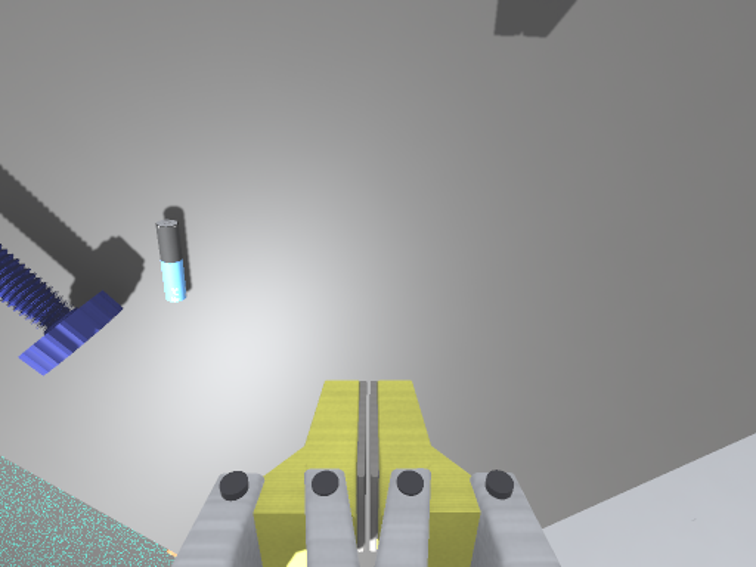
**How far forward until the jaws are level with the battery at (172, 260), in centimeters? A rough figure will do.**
12

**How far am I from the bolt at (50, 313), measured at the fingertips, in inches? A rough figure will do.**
8

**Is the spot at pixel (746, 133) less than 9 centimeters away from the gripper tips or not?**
No.

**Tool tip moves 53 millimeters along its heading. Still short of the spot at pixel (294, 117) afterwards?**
Yes.

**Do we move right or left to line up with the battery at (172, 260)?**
left

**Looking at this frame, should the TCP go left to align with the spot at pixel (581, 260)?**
No.

